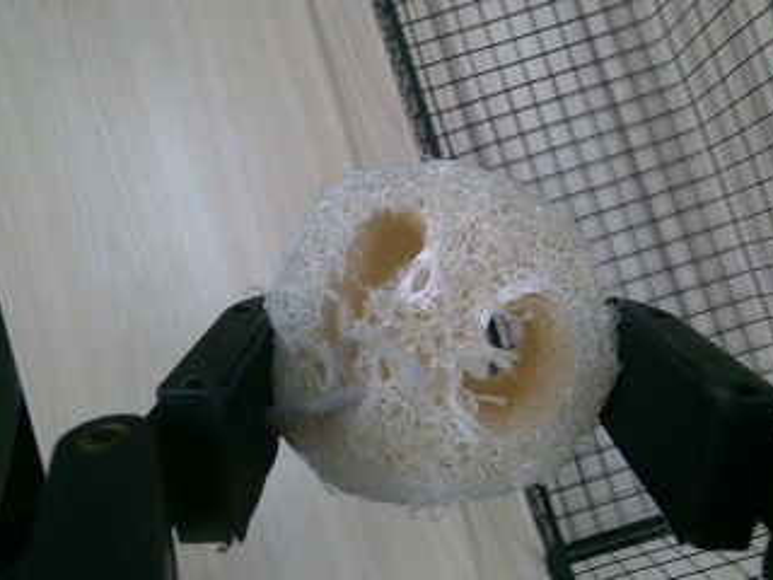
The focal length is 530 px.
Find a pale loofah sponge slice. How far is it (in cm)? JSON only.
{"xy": [445, 368], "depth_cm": 7.3}
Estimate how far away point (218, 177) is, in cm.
28.4
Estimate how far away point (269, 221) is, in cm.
28.2
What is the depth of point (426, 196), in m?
0.076
